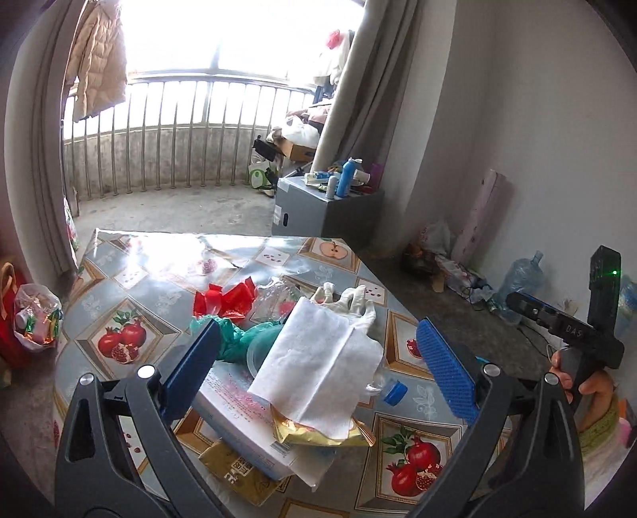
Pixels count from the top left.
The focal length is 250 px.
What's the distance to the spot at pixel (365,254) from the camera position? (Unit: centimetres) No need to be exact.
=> approximately 157 cm
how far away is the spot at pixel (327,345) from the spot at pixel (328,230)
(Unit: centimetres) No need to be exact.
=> approximately 98 cm
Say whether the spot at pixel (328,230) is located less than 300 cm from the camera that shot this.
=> yes
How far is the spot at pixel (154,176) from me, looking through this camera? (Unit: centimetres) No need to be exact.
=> approximately 182 cm
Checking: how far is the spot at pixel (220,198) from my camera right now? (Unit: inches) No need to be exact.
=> approximately 75 in
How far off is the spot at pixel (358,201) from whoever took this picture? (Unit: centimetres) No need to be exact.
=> approximately 129 cm
